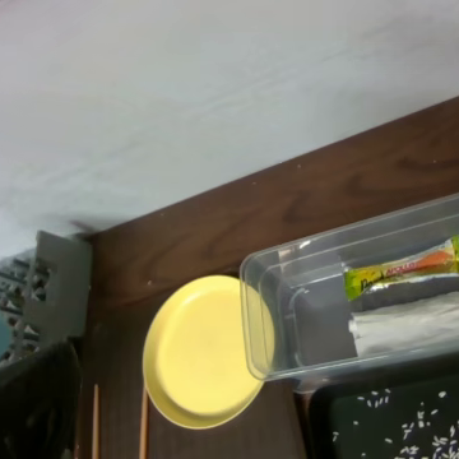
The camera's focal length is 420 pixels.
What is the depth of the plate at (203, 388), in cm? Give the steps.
Physical span ~ 18.3 cm
Opposite edges: (182, 287), (213, 426)
Span in the image = sqrt((213 - 182)**2 + (426 - 287)**2) = 142 px
Depth = focal length * physical span / span in the image = 420 * 18.3 / 142 = 54.1 cm
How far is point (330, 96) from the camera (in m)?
0.525
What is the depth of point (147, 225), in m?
0.676
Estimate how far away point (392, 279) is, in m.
0.451
